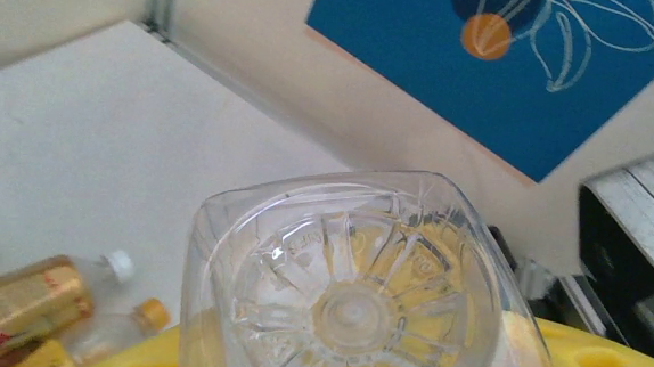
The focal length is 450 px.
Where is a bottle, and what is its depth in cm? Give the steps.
Position in the image: (51, 292)
Edge pixels: (46, 259), (72, 322)
Apparent span = √((72 - 46)² + (322 - 259)²) = 68 px
Actual span ≈ 5.8 cm
Distance from the camera = focal length × actual span / apparent span = 450 × 5.8 / 68 = 38.4 cm
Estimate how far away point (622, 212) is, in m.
0.100
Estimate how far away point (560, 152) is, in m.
0.609
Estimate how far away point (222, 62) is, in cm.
75.1
